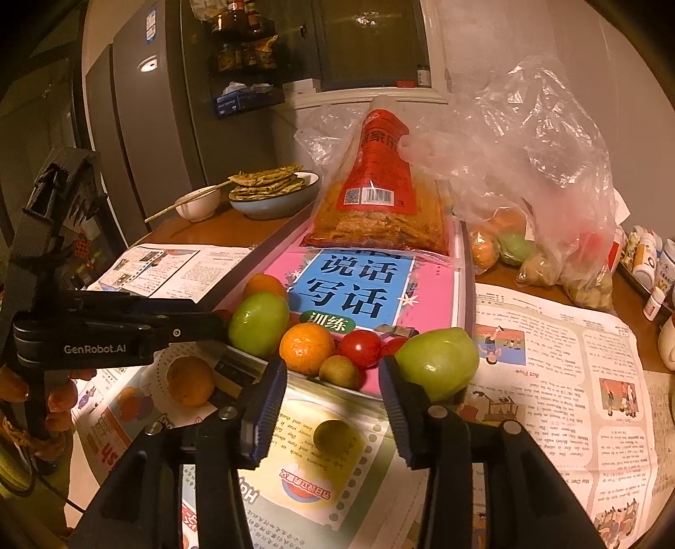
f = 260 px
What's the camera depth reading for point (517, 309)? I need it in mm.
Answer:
217 mm
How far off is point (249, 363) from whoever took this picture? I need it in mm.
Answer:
174 mm
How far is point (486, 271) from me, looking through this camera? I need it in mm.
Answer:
270 mm
